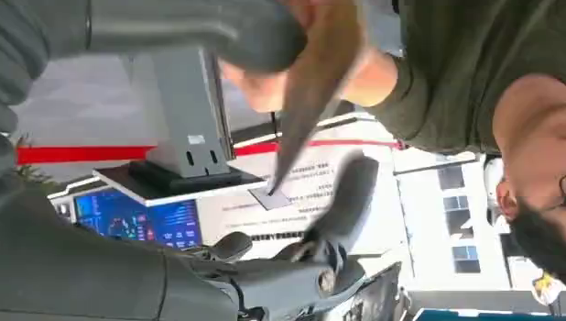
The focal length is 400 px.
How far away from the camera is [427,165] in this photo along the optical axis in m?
5.67

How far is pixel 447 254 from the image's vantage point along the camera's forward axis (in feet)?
17.66

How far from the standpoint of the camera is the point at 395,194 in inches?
227.10

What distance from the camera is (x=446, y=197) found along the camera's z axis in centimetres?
544.8

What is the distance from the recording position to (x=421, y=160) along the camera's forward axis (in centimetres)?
572.4

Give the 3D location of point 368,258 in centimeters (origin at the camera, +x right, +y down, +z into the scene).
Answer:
(116.3, 133.0, 536.4)

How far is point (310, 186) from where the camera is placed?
5739 millimetres

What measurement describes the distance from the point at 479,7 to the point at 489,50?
7.2 centimetres

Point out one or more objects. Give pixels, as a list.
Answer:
- thin tan card (310, 94)

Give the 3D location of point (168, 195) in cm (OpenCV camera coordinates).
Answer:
(-32.5, 10.1, 112.7)

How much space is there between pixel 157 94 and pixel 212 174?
1.011ft

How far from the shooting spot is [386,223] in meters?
5.61

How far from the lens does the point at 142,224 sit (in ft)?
20.54

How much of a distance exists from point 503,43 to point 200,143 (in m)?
0.93
